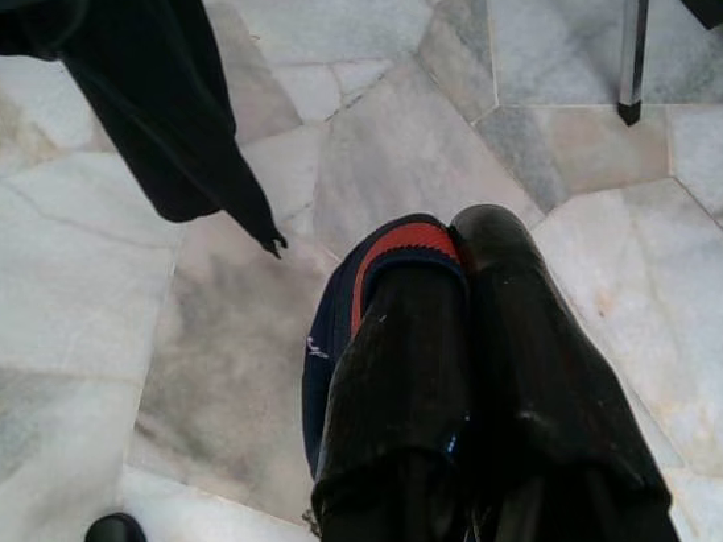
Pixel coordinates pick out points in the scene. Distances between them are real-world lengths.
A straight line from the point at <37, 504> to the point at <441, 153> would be 67.2cm long.
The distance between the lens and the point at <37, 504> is 64.0cm.
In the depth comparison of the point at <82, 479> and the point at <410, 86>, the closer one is the point at <82, 479>.
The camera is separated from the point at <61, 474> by 64.8cm.
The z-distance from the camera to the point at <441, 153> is 75.2cm.
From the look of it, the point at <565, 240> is 71.7cm from the camera.
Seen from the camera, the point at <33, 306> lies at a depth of 70.3cm.
